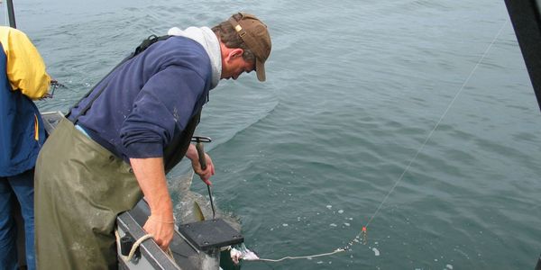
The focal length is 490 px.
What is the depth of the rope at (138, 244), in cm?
261.9
